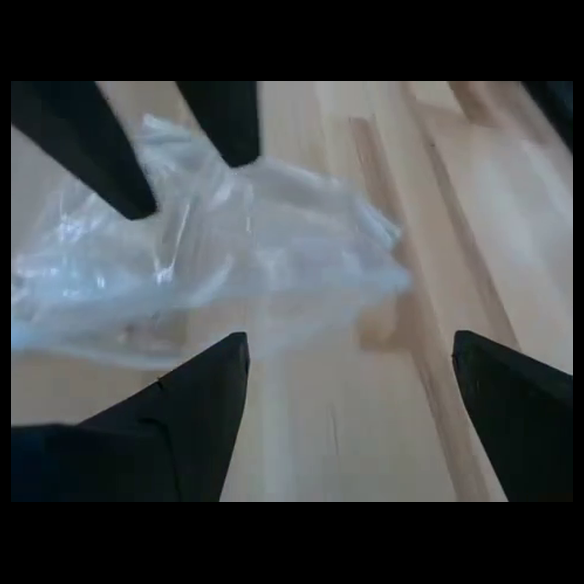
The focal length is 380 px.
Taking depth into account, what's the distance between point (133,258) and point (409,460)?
Roughly 5.7 inches.
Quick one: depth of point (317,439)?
Roughly 5.7 inches.
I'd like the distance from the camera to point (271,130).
Roughly 9.7 inches.
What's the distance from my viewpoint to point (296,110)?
Roughly 10.5 inches.
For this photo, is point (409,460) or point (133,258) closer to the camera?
Point (409,460).
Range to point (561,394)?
Roughly 2.7 inches.
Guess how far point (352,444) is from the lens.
Roughly 5.7 inches.
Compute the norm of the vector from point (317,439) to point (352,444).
Roughly 0.5 inches.
